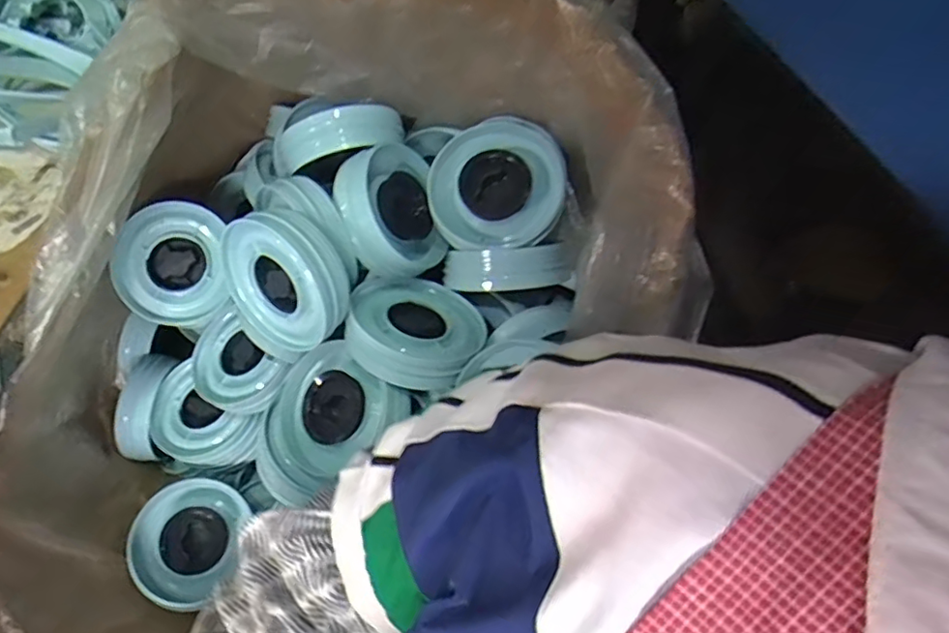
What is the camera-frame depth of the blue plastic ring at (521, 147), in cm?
59.2
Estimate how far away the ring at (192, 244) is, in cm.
65.3
